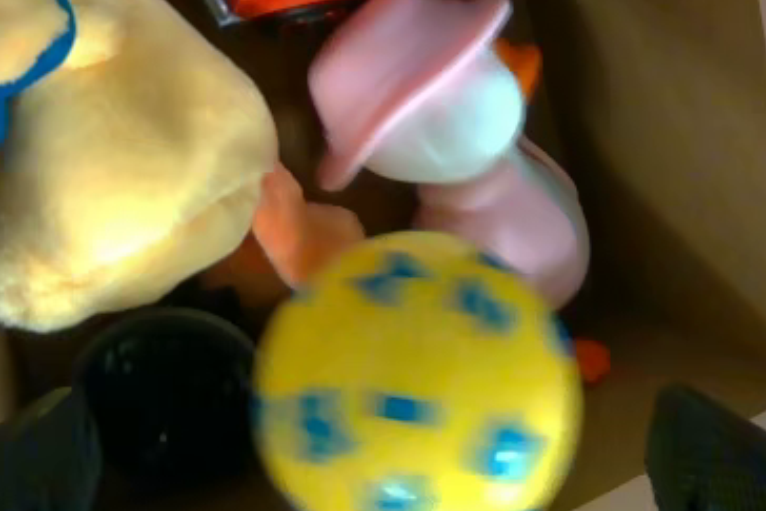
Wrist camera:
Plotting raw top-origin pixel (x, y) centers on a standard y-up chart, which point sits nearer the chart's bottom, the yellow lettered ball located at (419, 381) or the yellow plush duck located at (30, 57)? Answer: the yellow plush duck
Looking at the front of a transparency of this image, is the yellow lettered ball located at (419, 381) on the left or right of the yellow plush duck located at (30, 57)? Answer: right
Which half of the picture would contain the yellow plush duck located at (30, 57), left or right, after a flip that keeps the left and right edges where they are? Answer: left
